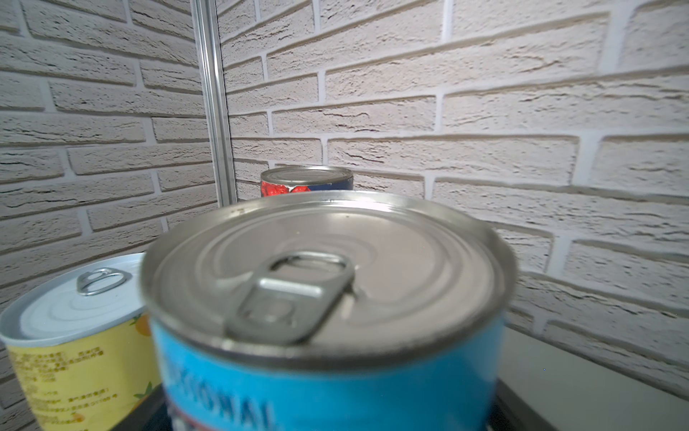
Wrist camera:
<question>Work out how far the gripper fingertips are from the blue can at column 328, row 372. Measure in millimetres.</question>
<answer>70</answer>
